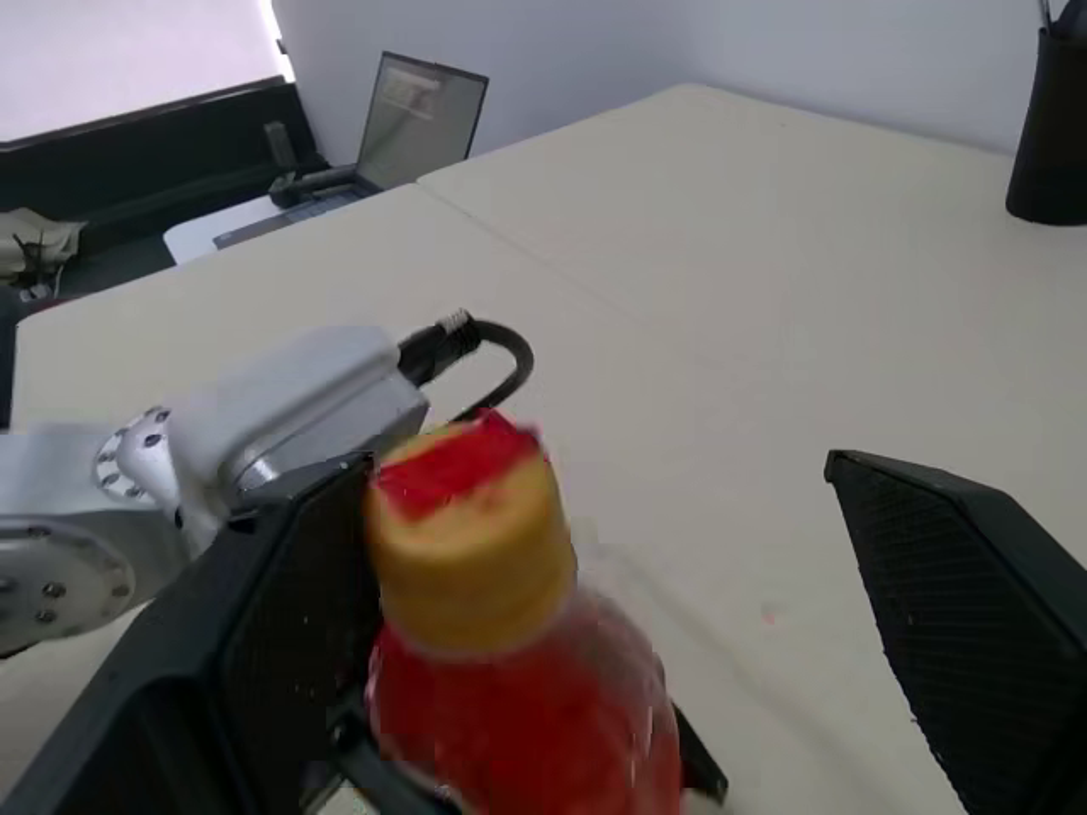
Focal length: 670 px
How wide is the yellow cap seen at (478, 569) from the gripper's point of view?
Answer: About 2.6 centimeters.
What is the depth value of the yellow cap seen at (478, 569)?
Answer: The yellow cap seen at (478, 569) sits about 8.6 centimeters away.
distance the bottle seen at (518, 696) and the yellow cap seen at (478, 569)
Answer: Roughly 2.5 centimeters.
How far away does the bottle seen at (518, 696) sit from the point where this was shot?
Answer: Depth: 9.9 centimeters.
